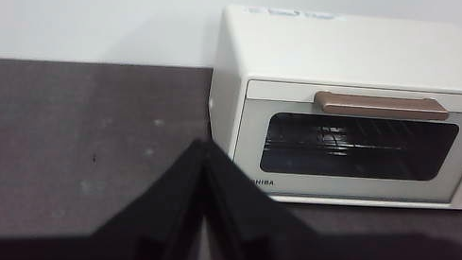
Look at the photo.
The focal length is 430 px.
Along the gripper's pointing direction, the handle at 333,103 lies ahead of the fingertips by 11.4 in.
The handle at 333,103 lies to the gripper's right.
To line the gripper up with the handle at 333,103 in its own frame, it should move 5.1 in right and 4.5 in down.
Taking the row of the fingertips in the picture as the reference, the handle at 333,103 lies above it.
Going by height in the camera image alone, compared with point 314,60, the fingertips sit lower.
